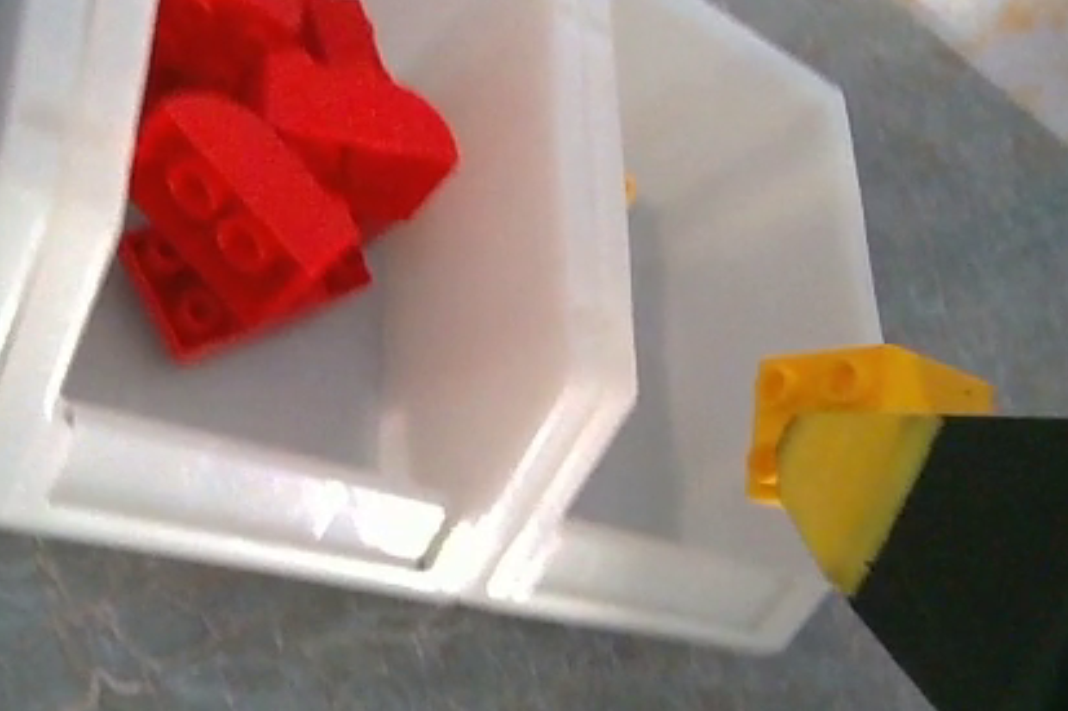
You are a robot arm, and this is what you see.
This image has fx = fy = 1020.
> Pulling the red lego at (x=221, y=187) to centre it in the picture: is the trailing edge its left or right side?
left
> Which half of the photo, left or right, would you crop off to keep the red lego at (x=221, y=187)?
right
